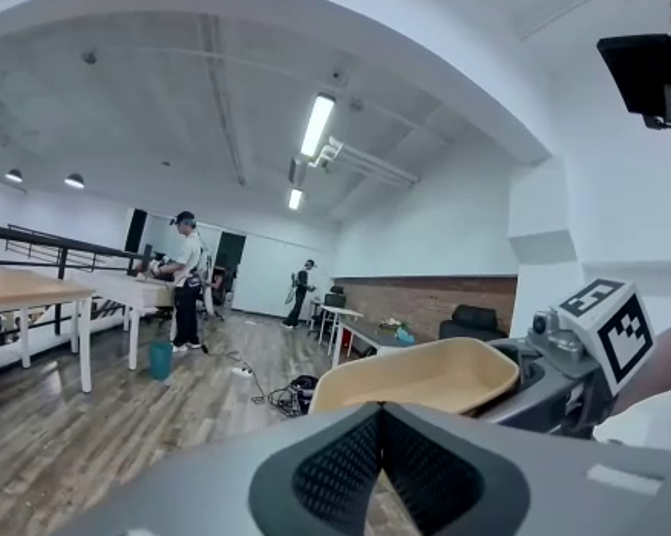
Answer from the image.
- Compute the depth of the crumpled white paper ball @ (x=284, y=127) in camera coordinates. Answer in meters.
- not in frame
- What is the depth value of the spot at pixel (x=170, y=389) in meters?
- approximately 1.63 meters
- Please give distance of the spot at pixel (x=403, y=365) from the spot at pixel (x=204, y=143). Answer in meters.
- approximately 5.55 meters
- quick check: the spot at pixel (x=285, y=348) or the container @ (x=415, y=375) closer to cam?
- the container @ (x=415, y=375)
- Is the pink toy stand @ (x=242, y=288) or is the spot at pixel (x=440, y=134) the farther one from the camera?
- not in this picture
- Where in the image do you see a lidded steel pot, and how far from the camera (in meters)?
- not found
